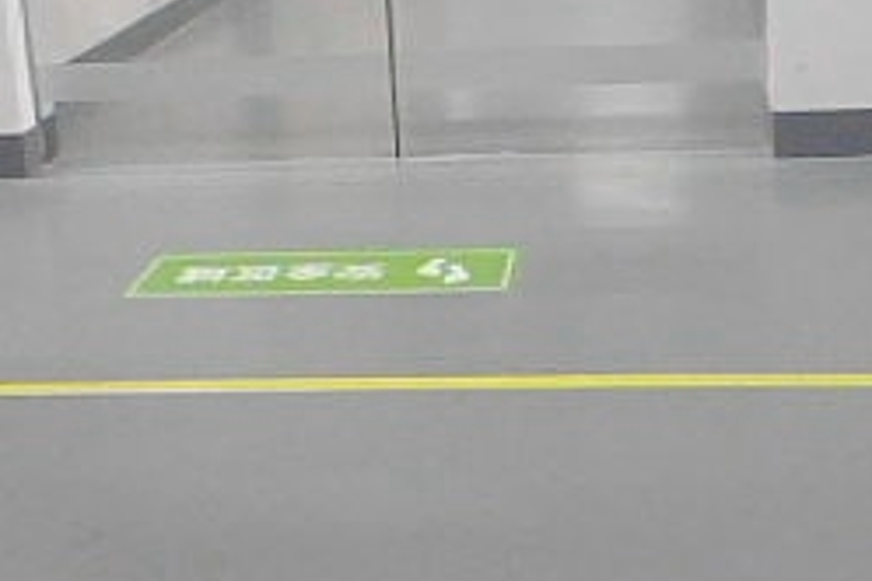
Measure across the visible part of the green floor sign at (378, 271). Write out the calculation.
Physical size ≈ 73.8 cm
Endpoints: (137, 276), (516, 269)
Size in pixels = √((516 - 137)² + (276 - 269)²) = 379 px
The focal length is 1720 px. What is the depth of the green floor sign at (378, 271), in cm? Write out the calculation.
Depth = focal length × physical size / size in pixels = 1720 × 73.8 / 379 = 334.9 cm
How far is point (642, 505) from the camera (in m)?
2.262
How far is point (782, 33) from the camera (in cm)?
389.0
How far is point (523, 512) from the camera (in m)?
2.261
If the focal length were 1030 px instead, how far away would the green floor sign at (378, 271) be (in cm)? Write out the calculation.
Depth = focal length × physical size / size in pixels = 1030 × 73.8 / 379 = 200.6 cm
